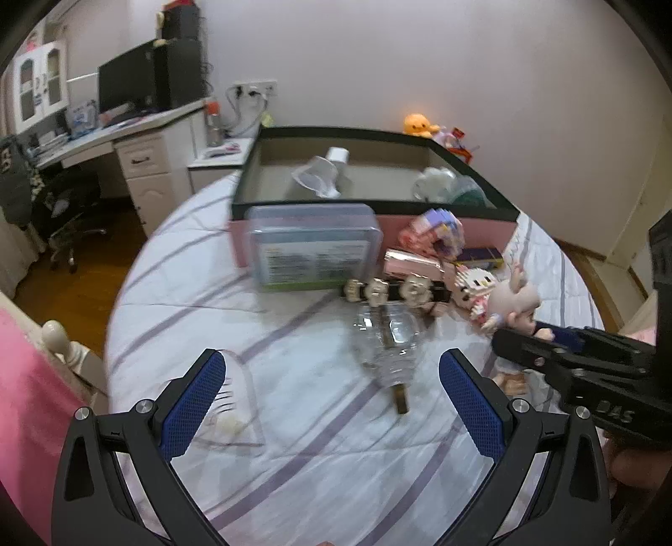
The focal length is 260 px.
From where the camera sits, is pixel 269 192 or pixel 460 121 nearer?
pixel 269 192

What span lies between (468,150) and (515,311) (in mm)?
1566

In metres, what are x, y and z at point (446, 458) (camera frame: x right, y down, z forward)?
(0.068, 0.105, 0.112)

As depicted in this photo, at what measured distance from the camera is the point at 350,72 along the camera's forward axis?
103.1 centimetres

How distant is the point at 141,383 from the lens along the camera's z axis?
12.6cm

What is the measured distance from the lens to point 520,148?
1188 millimetres

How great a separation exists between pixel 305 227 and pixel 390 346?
8.8 cm

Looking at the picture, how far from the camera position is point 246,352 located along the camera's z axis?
15.4 cm

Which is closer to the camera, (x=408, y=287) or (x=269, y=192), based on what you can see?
(x=408, y=287)

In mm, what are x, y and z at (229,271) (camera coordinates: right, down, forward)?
(-83, -4, 202)

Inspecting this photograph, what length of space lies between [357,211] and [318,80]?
133.4cm

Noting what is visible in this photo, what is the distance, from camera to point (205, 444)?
0.109 meters

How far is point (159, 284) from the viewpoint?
18.5 cm

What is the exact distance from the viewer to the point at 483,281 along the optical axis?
186 mm

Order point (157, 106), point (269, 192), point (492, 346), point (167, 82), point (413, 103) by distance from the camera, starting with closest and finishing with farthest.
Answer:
point (492, 346)
point (269, 192)
point (167, 82)
point (157, 106)
point (413, 103)

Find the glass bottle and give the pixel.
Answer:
(389,340)

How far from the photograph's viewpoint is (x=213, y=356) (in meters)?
0.097

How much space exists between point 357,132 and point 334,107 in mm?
1073
